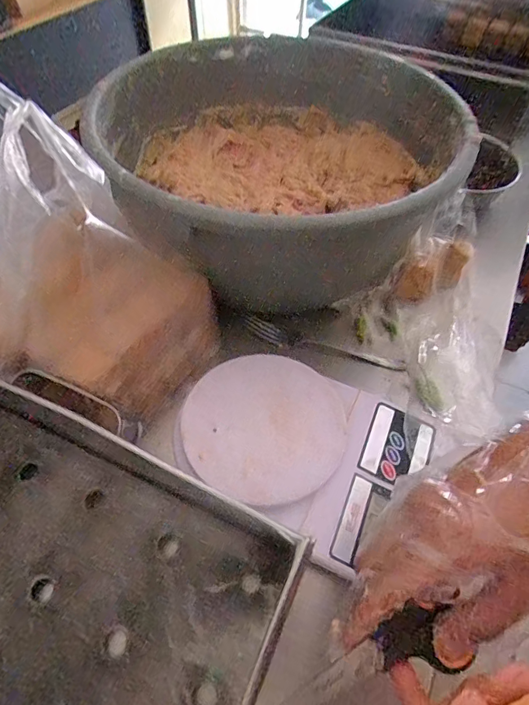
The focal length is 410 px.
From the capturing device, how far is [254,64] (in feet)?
1.722

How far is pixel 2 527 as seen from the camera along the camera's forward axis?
0.317 metres

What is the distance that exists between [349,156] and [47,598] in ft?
1.767

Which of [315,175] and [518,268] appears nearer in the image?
[315,175]

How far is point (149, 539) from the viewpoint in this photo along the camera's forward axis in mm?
312

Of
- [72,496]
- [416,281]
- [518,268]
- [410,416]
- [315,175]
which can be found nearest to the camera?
[72,496]

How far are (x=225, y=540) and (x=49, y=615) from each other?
0.423ft

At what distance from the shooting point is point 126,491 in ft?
1.076

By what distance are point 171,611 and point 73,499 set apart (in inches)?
4.48

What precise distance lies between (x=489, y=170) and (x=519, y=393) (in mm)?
1057

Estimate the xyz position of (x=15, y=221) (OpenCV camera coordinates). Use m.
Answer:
(-0.136, -0.071, 0.225)

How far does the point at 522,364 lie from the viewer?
57.58 inches

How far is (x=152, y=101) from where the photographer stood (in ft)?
1.597

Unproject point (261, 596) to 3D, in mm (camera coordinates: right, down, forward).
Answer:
(-2, 171, 290)

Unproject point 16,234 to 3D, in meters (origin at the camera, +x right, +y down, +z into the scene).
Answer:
(-0.135, -0.065, 0.226)

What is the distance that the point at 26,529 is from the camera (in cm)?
31.6

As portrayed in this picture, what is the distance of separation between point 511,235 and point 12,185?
128.2 centimetres

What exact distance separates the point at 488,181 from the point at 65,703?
774mm

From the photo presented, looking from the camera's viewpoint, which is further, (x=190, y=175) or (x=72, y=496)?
(x=190, y=175)

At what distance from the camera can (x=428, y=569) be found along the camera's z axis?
20.6 cm

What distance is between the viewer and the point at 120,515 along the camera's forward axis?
0.321m

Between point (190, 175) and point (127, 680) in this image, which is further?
point (190, 175)

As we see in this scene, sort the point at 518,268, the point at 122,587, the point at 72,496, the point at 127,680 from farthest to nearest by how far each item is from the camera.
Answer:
the point at 518,268 > the point at 72,496 > the point at 122,587 > the point at 127,680
